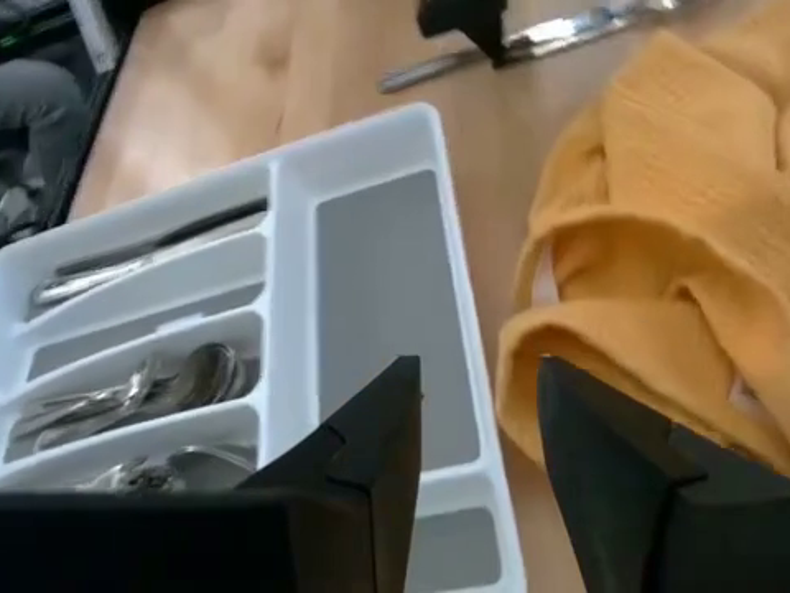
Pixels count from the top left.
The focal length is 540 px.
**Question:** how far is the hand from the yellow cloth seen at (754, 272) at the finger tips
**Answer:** About 6.3 inches straight-line.

